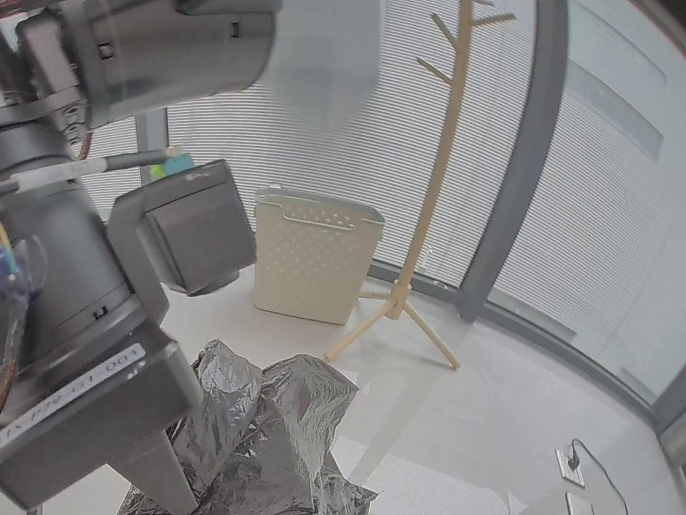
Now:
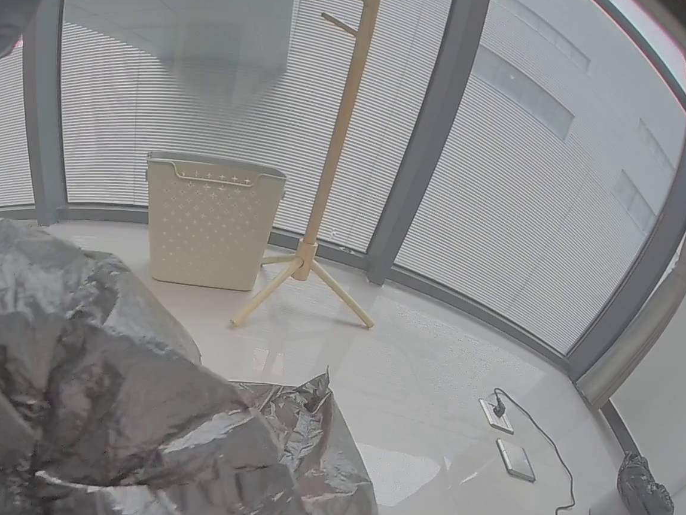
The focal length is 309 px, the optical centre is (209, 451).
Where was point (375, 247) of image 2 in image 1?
[469, 281]
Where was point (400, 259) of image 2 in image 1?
[493, 294]
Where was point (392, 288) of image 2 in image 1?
[483, 325]
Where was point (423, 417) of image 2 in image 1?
[497, 464]
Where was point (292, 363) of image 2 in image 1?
[377, 396]
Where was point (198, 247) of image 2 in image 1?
[299, 282]
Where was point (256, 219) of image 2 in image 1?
[354, 260]
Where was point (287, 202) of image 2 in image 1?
[386, 231]
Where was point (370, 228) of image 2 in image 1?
[465, 261]
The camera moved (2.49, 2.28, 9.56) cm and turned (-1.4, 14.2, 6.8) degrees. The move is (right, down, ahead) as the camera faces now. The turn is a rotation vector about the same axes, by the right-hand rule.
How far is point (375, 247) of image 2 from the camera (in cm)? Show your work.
In image 1: (469, 281)
Lens distortion: too large to triangulate
Estimated depth ~ 105.8 cm
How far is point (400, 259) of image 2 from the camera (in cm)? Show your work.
In image 1: (493, 294)
Lens distortion: too large to triangulate
Estimated depth ~ 110.8 cm
